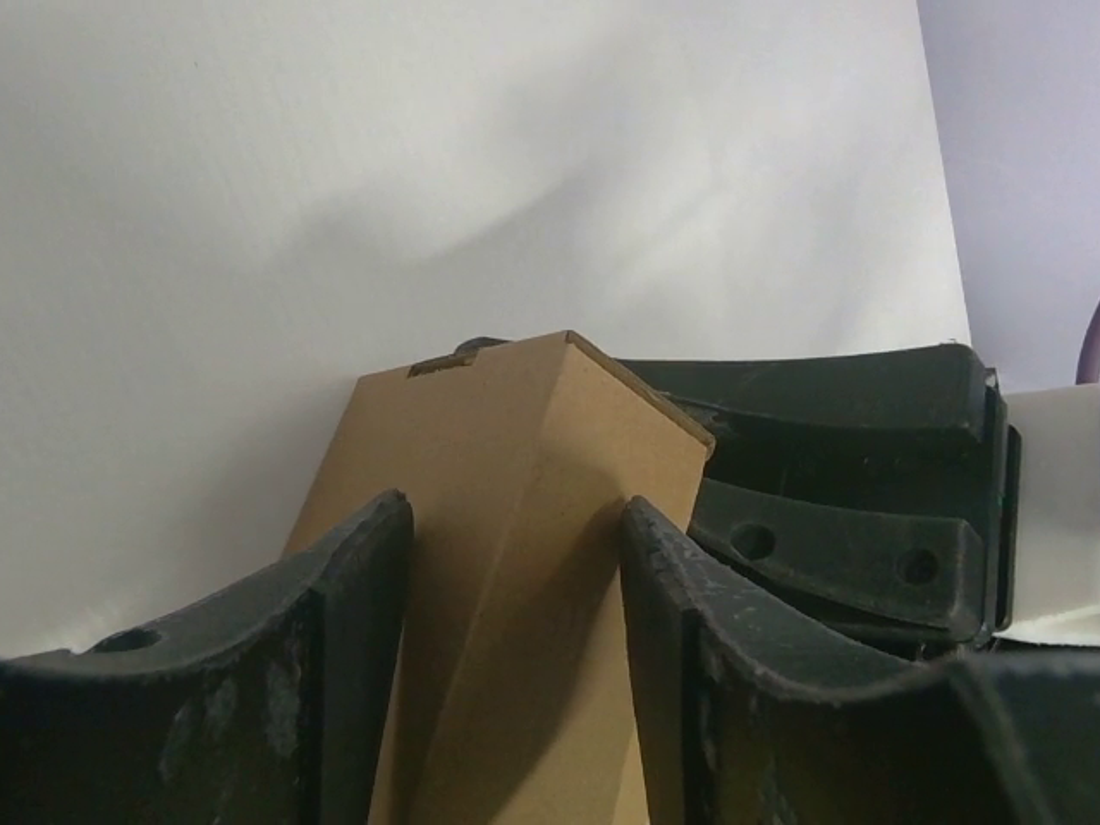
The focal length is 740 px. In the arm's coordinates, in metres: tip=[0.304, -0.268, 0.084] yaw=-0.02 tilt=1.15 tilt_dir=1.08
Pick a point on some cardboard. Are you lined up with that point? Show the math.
Cardboard: pixel (516, 430)
Going straight down, the gripper lands at: (328, 492)
Error right in the picture ≈ -0.012 m, ignoring height (the point only appears right of the landing spot because of the viewpoint)
Error up in the picture ≈ 0.015 m
Picture right, in the arm's axes = (cos(yaw), sin(yaw)) = (cos(-0.02), sin(-0.02)) = (1.000, -0.020)
Picture up, in the arm's axes = (-sin(yaw), cos(yaw)) = (0.020, 1.000)
Move = error right × picture right + error up × picture up = -0.012 × (1.000, -0.020) + 0.015 × (0.020, 1.000) = (-0.012, 0.015) m
Goal = tip + move = (0.304, -0.268) + (-0.012, 0.015) = (0.292, -0.253) m
Distance to move = √((-0.012)² + 0.015²) = 0.019 m
Lined up (within 0.02 m)? 0.019 < 0.02, so yes
